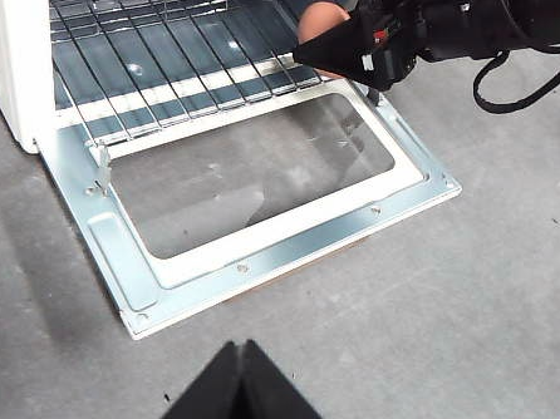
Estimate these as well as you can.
Prompt: What distance is the spot at pixel 181,270 from the camera at?
a) 24.6 centimeters
b) 36.7 centimeters
Response: b)

Prompt: Which is nearer to the camera, would you say: the spot at pixel 147,378 or the spot at pixel 465,302?
a) the spot at pixel 147,378
b) the spot at pixel 465,302
Response: a)

Prompt: Which is farther from the spot the photo was taken from, the spot at pixel 377,157 or the spot at pixel 533,361?
a) the spot at pixel 377,157
b) the spot at pixel 533,361
Response: a)

Prompt: So how far away from us is the spot at pixel 274,289 in this picture?
a) 42.7 centimeters
b) 73.3 centimeters
Response: a)

